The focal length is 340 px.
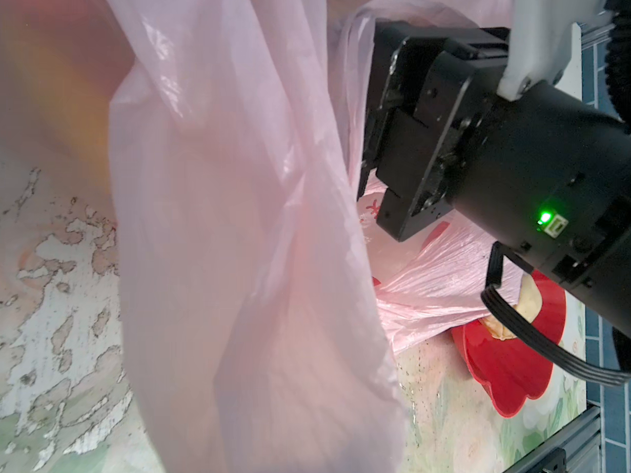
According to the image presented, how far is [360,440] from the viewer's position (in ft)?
0.277

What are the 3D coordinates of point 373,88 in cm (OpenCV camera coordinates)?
(1.9, -4.3, 11.0)

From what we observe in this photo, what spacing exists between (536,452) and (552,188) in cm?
57.0

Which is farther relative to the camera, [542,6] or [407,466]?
[407,466]

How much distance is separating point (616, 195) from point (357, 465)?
0.099m

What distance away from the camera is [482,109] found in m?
0.107

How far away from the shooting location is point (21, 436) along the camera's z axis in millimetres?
176

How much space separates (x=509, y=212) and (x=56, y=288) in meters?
0.212

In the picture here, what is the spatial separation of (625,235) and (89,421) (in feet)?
0.806

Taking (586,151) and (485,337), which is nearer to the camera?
(586,151)

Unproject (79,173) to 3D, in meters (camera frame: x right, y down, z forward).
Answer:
(-0.121, -0.030, 0.196)

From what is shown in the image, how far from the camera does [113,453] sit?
19.4 centimetres

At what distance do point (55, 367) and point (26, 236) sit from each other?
0.202 ft

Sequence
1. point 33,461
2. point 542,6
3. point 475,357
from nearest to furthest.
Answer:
point 542,6 < point 33,461 < point 475,357

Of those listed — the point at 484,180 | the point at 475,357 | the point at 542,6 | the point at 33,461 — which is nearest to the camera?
the point at 542,6

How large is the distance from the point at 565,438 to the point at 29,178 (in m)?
0.749

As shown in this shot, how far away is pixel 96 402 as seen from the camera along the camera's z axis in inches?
7.58

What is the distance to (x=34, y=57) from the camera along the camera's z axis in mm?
190

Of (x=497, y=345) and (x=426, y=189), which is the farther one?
(x=497, y=345)

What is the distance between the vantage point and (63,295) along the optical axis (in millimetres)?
189

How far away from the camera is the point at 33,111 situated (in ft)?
0.619

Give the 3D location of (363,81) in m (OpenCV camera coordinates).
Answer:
(0.015, -0.044, 0.106)

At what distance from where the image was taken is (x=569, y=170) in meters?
0.097
